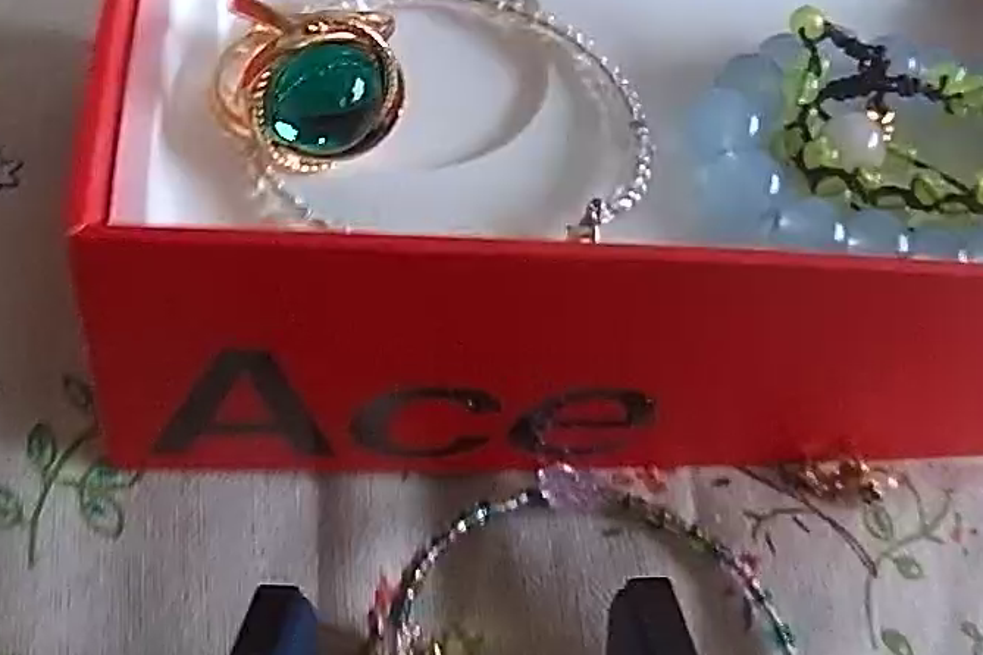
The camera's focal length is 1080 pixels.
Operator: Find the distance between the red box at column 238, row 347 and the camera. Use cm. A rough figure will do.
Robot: The red box at column 238, row 347 lies at roughly 13cm from the camera.
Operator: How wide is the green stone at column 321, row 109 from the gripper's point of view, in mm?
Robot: In reality, the green stone at column 321, row 109 is 16mm wide.
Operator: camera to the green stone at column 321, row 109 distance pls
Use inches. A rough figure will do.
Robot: From where the picture was taken, the green stone at column 321, row 109 is about 5in away.
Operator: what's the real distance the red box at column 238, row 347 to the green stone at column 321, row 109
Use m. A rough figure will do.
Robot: The actual distance between the red box at column 238, row 347 and the green stone at column 321, row 109 is close to 0.03m.
